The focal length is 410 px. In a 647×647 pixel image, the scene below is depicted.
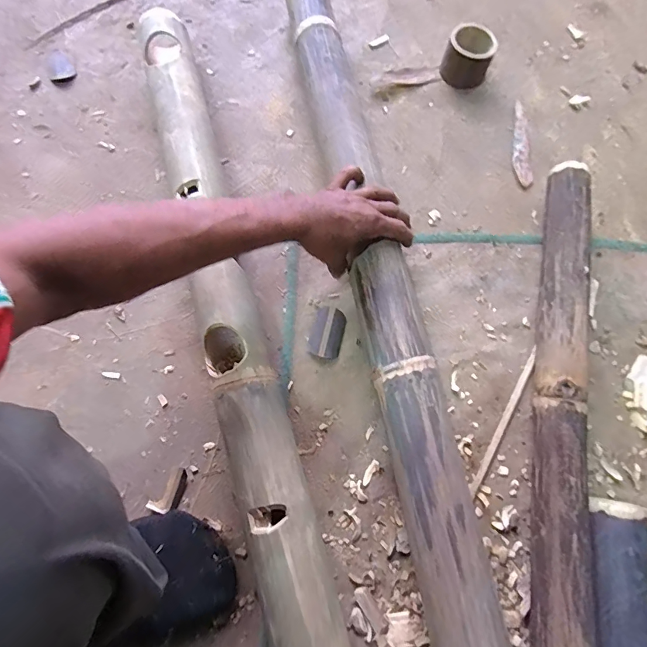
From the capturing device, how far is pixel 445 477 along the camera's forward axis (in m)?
0.421

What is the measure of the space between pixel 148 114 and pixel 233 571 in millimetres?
645

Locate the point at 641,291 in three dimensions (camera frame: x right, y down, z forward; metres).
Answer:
(0.433, -0.043, 0.565)

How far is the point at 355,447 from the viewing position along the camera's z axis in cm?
50.2

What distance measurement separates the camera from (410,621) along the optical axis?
442 millimetres

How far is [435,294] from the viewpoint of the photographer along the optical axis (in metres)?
0.563

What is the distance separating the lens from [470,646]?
1.221ft

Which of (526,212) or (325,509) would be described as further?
(526,212)

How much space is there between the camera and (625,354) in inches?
21.21

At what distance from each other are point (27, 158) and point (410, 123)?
0.588 metres

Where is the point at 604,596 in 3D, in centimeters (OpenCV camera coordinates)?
(27.9, 27.2, 41.3)

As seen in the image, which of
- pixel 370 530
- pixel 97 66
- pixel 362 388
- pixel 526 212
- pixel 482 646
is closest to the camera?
pixel 482 646

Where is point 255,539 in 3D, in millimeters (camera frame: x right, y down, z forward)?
(-66, 209, 403)

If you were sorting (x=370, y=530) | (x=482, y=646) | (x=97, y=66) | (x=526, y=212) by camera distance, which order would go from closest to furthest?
(x=482, y=646), (x=370, y=530), (x=526, y=212), (x=97, y=66)

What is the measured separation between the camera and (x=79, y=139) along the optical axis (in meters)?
0.628

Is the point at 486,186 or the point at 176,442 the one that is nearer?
the point at 176,442

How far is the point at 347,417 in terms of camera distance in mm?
513

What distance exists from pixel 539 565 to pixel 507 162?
1.762 ft

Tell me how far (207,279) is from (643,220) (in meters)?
0.620

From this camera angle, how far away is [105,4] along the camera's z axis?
0.704m

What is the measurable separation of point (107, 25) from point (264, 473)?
0.771m

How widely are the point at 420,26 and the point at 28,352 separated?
79.4 centimetres
